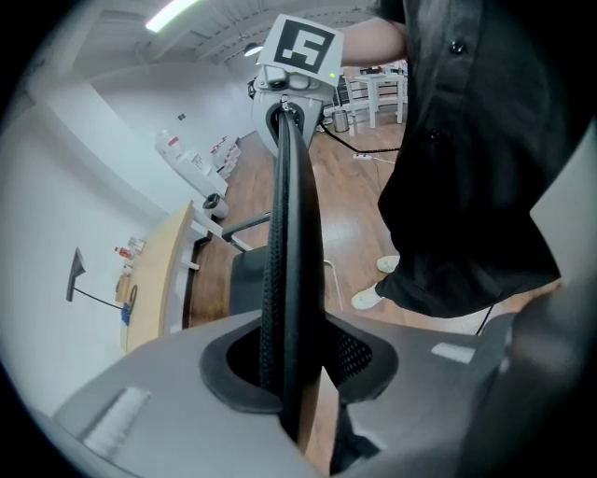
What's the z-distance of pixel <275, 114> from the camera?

The depth is 15.6 cm.

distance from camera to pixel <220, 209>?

The camera is 172.5 cm from pixel <220, 209>.

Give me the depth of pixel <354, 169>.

Estimated at 134.8 cm.

